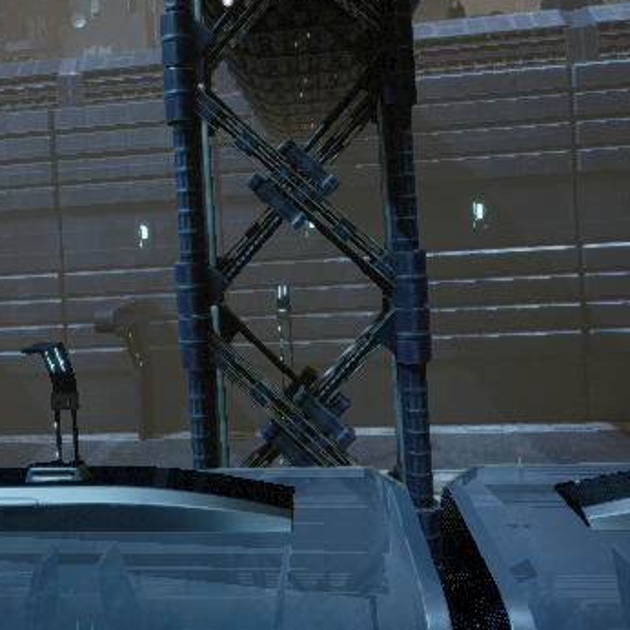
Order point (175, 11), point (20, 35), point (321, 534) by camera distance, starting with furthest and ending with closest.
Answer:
point (20, 35), point (321, 534), point (175, 11)

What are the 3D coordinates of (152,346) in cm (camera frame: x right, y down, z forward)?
(-595, 105, 2084)

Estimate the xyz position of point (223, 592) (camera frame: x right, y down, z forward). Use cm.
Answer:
(-117, 329, 750)

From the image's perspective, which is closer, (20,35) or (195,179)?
(195,179)

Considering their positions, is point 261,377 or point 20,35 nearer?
point 261,377

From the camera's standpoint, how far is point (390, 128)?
265 inches

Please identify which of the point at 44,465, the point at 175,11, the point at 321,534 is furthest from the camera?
the point at 321,534

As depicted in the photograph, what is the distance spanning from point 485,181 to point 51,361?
53.1 ft

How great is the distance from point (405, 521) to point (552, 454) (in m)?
15.5

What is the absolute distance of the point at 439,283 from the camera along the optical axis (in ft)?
67.0

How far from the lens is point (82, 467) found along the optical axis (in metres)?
4.46

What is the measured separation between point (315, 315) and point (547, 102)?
1050 centimetres

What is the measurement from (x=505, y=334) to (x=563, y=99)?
804 centimetres

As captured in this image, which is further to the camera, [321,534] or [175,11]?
[321,534]

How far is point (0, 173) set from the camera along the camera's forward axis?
19773 mm

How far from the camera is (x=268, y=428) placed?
7.20 meters

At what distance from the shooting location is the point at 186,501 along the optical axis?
14.0 ft

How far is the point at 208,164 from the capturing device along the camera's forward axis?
7501 mm

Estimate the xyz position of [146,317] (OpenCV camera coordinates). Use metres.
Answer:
(-6.04, 0.01, 20.31)

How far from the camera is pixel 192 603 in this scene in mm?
5810

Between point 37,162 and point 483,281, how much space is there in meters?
16.3

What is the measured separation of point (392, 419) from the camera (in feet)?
70.1

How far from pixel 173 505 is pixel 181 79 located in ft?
15.5
